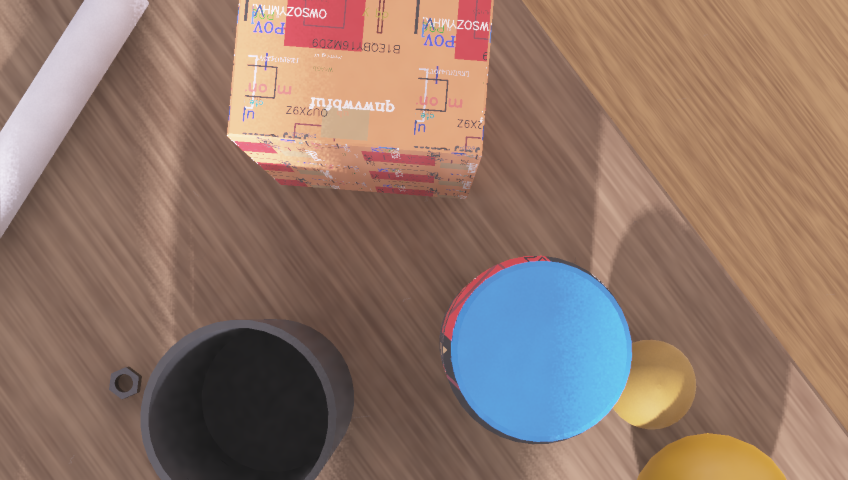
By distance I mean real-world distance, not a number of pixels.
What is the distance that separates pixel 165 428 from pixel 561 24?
0.84 m

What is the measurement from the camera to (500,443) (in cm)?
56.4

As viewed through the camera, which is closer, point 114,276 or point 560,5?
point 114,276

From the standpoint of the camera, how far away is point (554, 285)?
42.2 cm

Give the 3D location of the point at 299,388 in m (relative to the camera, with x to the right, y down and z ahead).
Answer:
(-0.057, 0.068, 0.562)

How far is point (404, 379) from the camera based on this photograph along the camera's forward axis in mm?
566

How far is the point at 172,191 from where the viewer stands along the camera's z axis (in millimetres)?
571

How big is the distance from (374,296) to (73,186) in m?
0.15

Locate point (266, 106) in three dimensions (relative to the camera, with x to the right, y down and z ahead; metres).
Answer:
(-0.054, -0.045, 0.416)

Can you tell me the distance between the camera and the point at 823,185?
121.7 cm

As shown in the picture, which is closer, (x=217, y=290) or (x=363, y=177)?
(x=363, y=177)

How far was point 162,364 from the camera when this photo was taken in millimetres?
455

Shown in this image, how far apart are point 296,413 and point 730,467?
0.636ft

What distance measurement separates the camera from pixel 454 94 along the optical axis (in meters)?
0.42

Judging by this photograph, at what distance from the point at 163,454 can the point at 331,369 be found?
2.83 inches

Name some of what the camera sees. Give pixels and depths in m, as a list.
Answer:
- jar (536, 349): 0.421 m
- nut (116, 387): 0.560 m

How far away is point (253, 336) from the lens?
1.847ft

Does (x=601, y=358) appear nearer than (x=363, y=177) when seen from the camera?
Yes
